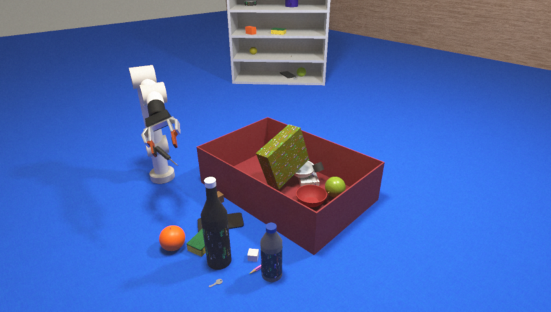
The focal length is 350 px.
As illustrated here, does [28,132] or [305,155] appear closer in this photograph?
[305,155]

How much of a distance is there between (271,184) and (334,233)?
323mm

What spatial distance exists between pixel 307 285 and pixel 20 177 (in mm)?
1327

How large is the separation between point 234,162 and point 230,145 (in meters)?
0.094

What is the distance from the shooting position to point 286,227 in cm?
117.6

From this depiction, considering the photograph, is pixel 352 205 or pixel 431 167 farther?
pixel 431 167

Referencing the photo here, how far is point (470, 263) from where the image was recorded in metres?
1.092

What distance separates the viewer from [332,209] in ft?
3.636

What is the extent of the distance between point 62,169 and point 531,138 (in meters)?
2.274

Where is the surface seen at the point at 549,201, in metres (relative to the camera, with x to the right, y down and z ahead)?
(1.050, 0.173, 1.361)

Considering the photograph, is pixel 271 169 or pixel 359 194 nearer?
pixel 359 194

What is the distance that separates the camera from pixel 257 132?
163.0cm

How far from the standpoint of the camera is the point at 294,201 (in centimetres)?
109.5

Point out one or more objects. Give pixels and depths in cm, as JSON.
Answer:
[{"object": "bowl", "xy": [311, 195], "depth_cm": 138.4}, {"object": "box", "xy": [282, 156], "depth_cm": 133.1}, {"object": "bottle", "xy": [215, 229], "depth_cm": 99.7}]

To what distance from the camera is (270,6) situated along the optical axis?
2.470 meters

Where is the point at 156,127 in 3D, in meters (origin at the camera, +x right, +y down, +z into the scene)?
(-0.401, -0.097, 1.194)

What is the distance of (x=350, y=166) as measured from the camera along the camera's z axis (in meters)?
1.405

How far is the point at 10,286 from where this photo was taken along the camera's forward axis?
3.373ft
